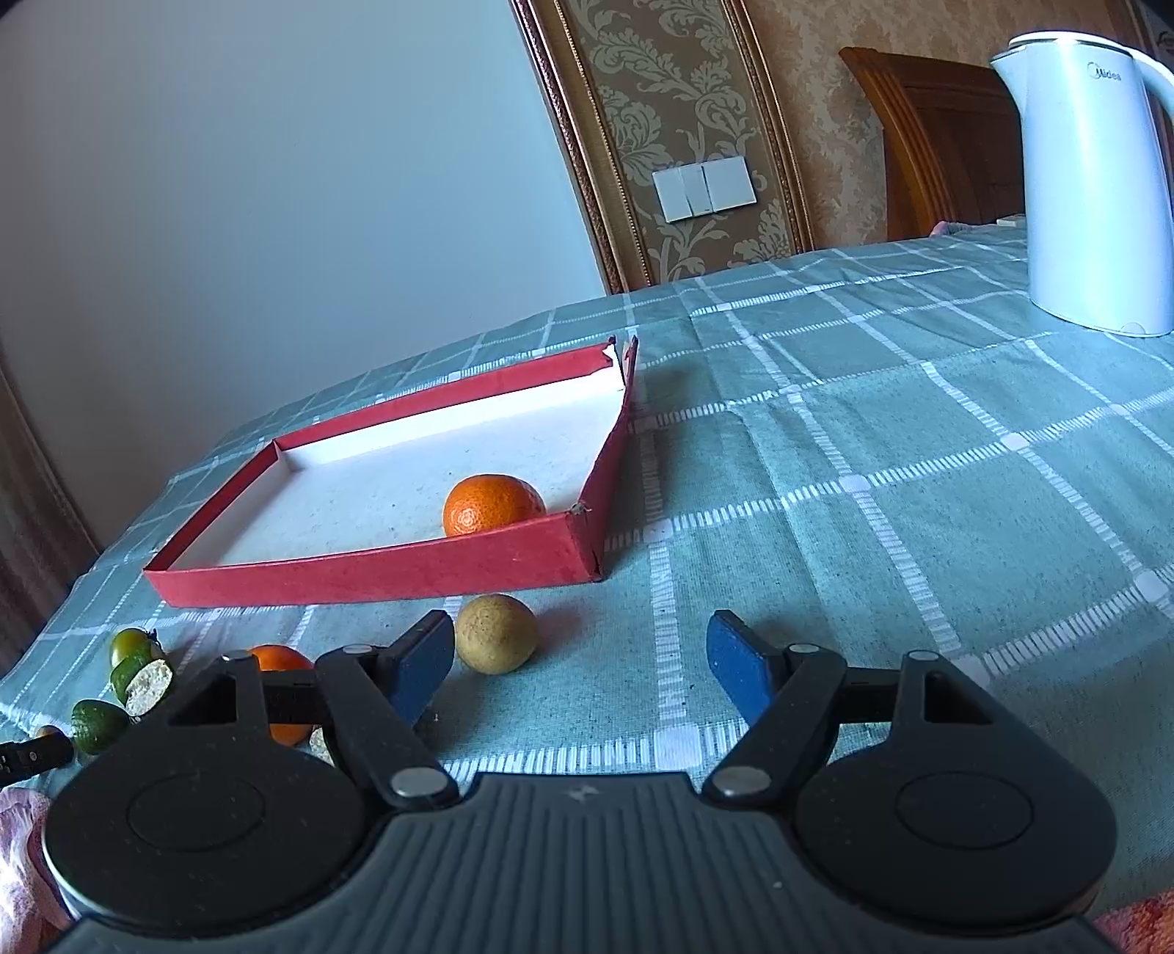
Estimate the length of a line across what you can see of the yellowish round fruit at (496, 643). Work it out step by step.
Physical size ≈ 2.7 cm
Endpoints: (496, 594), (496, 674)
Apparent size = 674 - 594 = 80 px
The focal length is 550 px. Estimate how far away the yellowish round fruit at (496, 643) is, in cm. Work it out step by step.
Depth = focal length × physical size / apparent size = 550 × 2.7 / 80 = 18.6 cm
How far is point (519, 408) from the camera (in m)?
0.38
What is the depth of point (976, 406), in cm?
23.1
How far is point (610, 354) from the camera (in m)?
0.35
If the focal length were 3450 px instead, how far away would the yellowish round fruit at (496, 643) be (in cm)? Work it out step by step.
Depth = focal length × physical size / apparent size = 3450 × 2.7 / 80 = 116.4 cm
